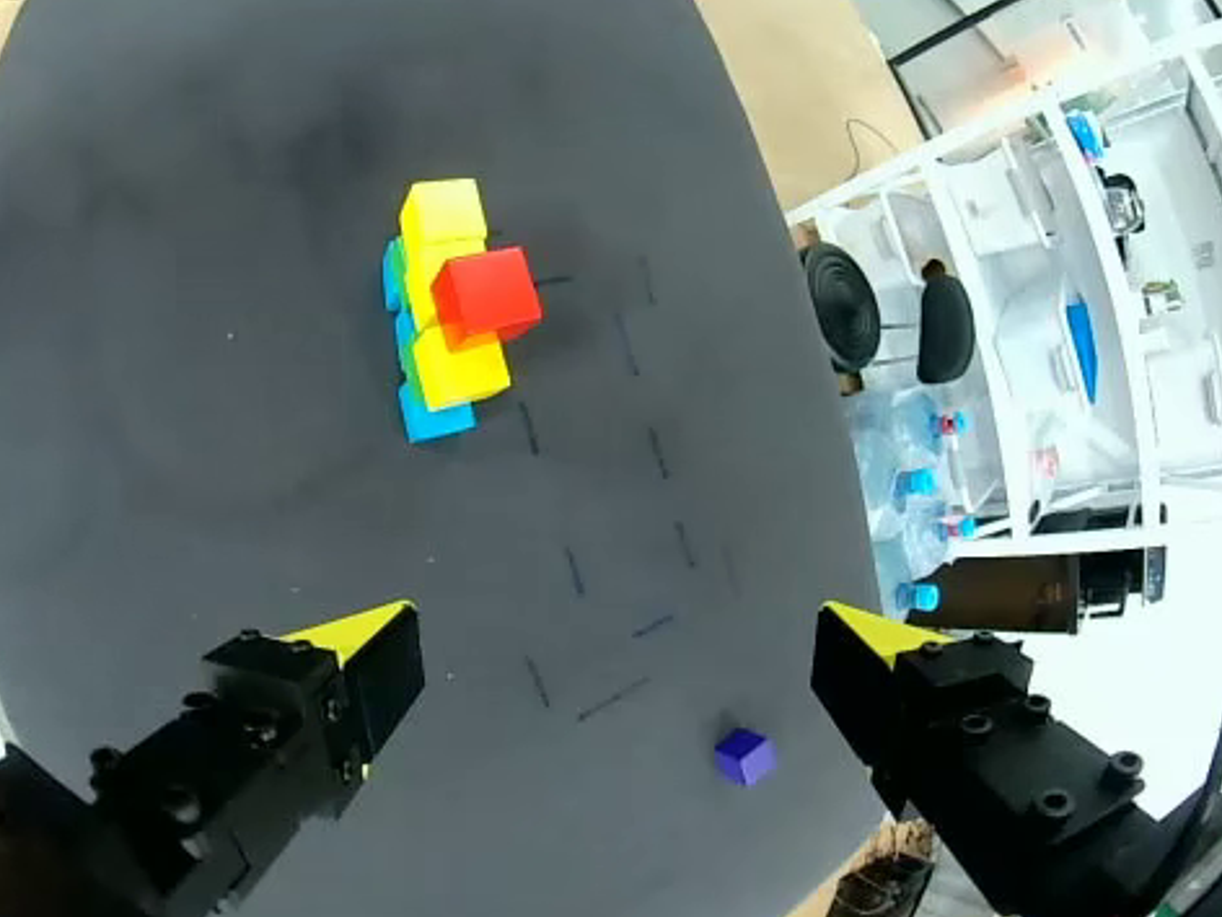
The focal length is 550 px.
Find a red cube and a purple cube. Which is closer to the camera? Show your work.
Red cube: pixel (485, 296), depth ≈ 18.8 cm
Purple cube: pixel (744, 755), depth ≈ 33.5 cm
Comparison: 18.8 < 33.5
Answer: red cube
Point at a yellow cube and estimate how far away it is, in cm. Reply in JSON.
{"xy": [469, 374], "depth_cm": 21.2}
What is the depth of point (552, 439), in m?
0.322
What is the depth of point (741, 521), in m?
0.394
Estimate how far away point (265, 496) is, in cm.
22.9
